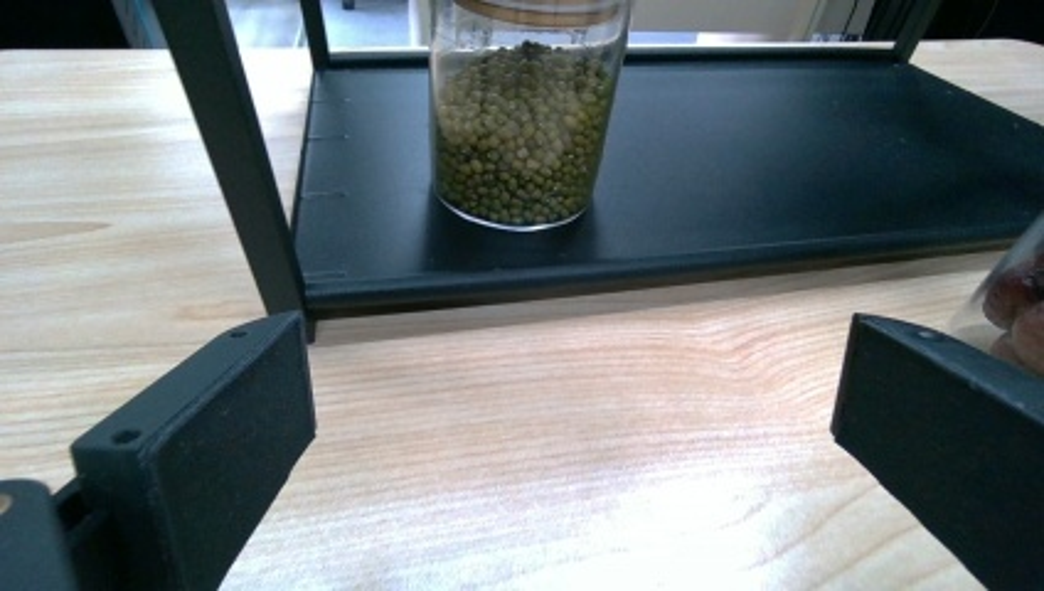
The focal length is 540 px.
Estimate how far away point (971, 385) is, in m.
0.07
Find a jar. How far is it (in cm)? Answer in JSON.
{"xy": [528, 55], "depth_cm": 15.6}
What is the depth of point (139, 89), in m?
0.28
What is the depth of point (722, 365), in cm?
16.4
